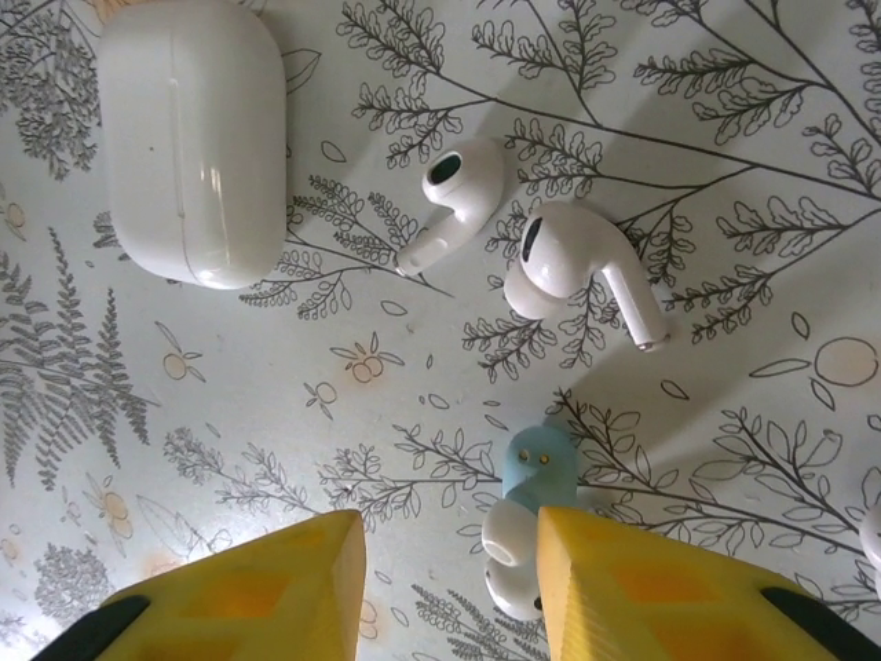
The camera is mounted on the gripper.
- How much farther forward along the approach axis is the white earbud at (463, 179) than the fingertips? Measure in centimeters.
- 2.6 centimeters
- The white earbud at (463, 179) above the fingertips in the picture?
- yes
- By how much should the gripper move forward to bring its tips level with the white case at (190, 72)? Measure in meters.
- 0.045 meters
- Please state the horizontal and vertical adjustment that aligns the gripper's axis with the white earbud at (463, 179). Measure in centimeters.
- right by 0.2 centimeters and up by 5.6 centimeters
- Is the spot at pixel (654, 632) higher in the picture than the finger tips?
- no
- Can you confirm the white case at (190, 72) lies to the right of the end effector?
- no
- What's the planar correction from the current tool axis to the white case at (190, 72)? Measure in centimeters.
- left by 5.0 centimeters and up by 7.3 centimeters
